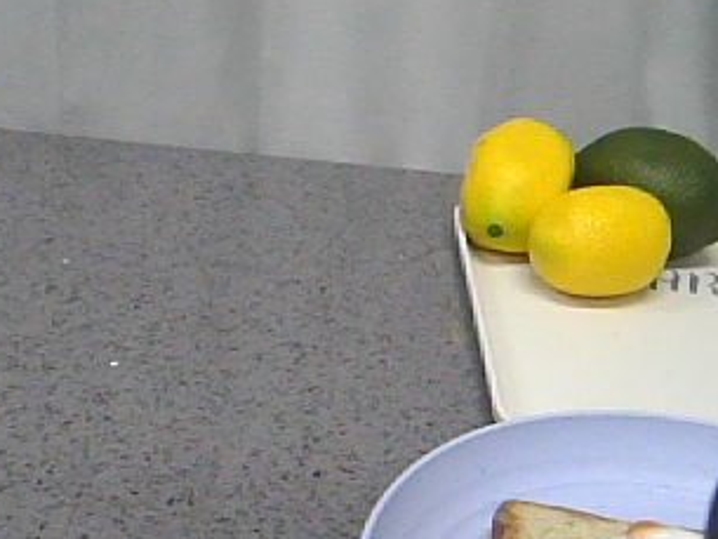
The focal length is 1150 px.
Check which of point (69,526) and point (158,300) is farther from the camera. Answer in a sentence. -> Of the two, point (69,526) and point (158,300), the farther is point (158,300).
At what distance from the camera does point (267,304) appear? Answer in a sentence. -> The estimated depth of point (267,304) from the camera is 21.7in.
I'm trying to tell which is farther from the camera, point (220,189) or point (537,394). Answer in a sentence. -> Out of point (220,189) and point (537,394), the one further from the camera is point (220,189).
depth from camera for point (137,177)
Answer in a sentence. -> The z-distance from the camera to point (137,177) is 27.0in.
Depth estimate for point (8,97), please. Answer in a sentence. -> From the lens, point (8,97) is about 28.5in away.
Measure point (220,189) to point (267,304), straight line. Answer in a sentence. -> In the real scene, point (220,189) and point (267,304) are separated by 5.9in, point to point.
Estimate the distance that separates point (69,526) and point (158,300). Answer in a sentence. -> Point (69,526) and point (158,300) are 6.8in apart.
